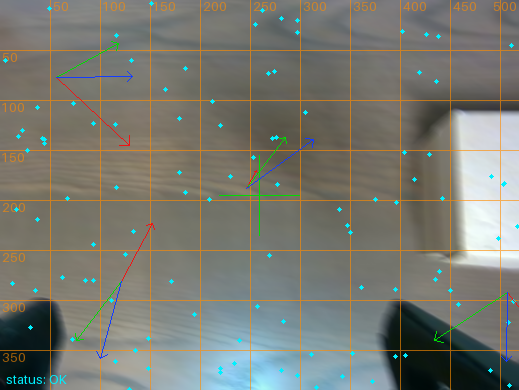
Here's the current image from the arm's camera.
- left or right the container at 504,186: right
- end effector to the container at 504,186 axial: 0.210 meters
